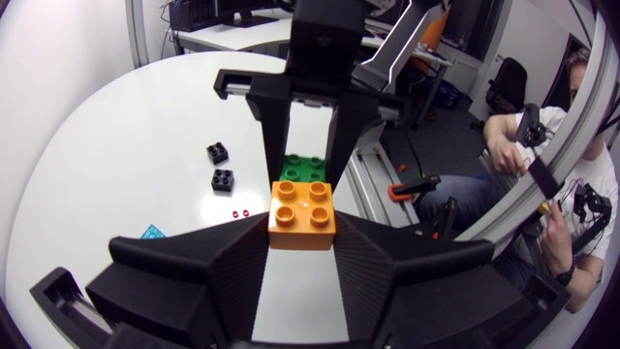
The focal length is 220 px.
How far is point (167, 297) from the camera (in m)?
0.032
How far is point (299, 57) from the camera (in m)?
0.144
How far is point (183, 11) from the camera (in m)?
0.901
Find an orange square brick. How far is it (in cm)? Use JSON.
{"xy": [302, 221], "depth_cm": 10.4}
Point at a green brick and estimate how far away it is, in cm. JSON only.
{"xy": [302, 169], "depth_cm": 16.5}
